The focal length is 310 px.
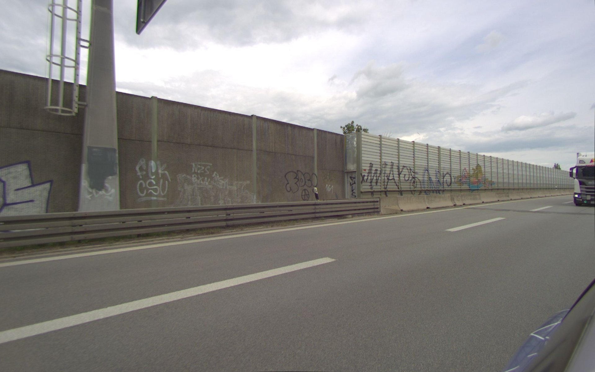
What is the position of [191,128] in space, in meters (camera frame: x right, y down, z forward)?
(-3.65, -1.86, 11.04)

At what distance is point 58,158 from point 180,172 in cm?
340

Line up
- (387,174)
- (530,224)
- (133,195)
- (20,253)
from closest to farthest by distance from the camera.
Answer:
(20,253)
(133,195)
(530,224)
(387,174)

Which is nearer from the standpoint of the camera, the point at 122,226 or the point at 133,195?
the point at 122,226

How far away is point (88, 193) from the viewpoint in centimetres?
832

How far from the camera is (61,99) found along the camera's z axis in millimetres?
8491

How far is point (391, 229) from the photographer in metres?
10.1

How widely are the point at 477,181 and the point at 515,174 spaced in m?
12.3

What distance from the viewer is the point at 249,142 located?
12.6 metres

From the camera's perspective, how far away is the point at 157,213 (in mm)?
8440

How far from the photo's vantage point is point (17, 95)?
793cm

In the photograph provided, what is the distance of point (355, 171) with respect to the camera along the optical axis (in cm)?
1681

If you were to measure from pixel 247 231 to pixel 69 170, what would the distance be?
528cm

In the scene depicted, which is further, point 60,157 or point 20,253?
point 60,157

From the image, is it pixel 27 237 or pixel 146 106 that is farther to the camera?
pixel 146 106

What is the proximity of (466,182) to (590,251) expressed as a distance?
2109cm

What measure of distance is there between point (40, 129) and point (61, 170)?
1157 millimetres

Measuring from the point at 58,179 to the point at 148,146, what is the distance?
8.44 ft

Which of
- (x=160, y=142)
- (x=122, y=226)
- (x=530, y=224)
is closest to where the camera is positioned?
(x=122, y=226)

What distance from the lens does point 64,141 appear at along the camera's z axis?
28.0 feet

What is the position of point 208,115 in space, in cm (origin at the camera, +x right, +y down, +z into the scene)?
(-318, -241, 1149)

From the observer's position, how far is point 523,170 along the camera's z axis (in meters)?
38.7

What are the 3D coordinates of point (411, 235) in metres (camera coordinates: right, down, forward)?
(3.44, 1.49, 8.95)
